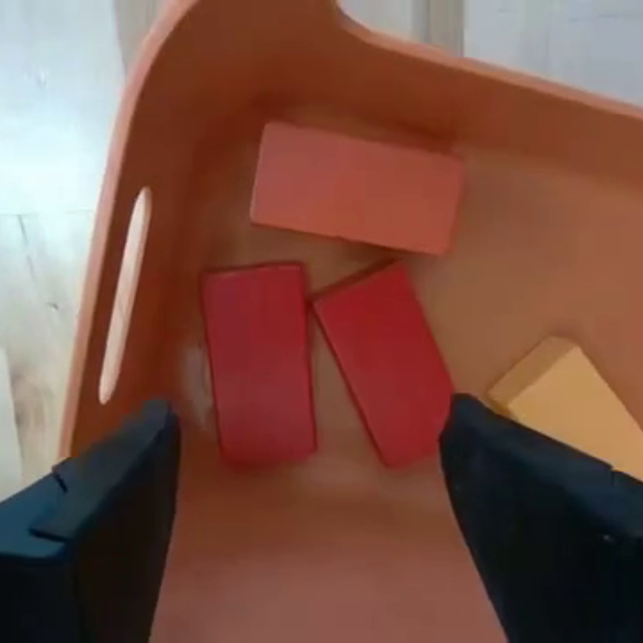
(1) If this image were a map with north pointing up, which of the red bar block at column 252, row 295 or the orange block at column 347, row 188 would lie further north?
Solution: the orange block
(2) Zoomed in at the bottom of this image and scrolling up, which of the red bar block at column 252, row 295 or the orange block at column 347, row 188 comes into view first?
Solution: the red bar block
